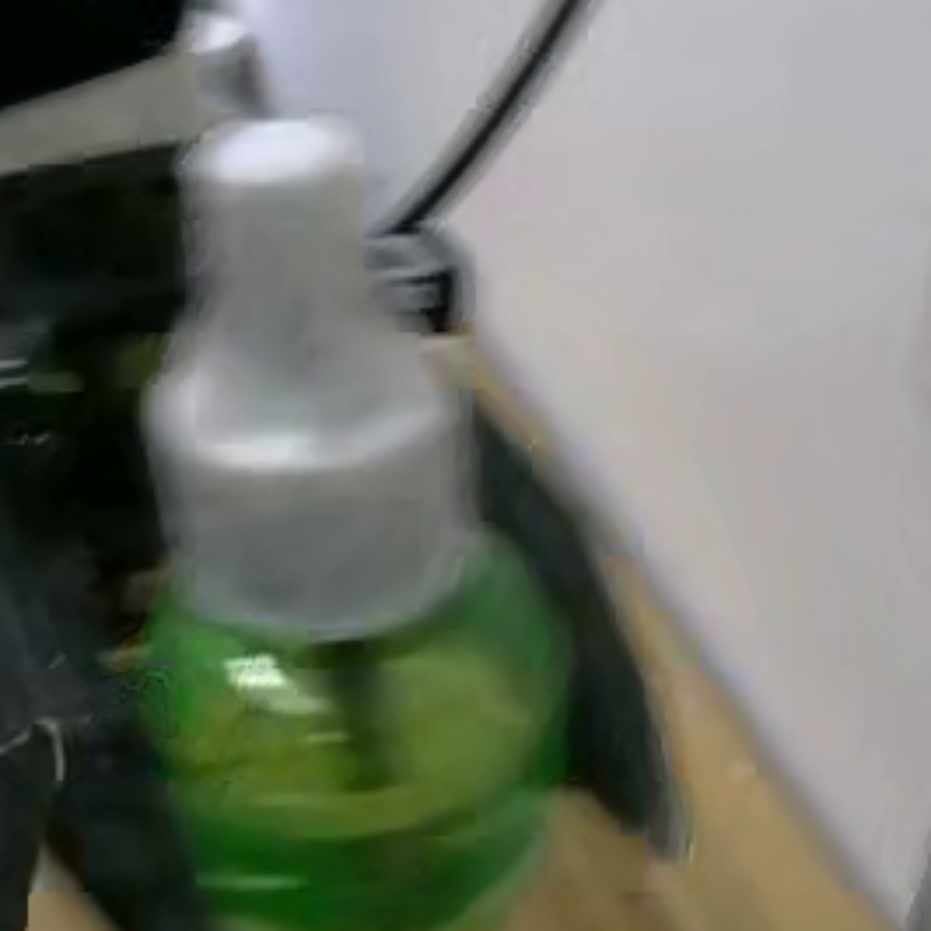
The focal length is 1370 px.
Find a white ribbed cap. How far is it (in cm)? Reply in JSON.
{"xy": [306, 435], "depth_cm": 11.9}
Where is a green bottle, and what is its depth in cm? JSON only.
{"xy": [355, 649], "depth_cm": 12.6}
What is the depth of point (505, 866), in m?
0.138
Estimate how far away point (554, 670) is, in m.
0.139
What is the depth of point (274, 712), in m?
0.128
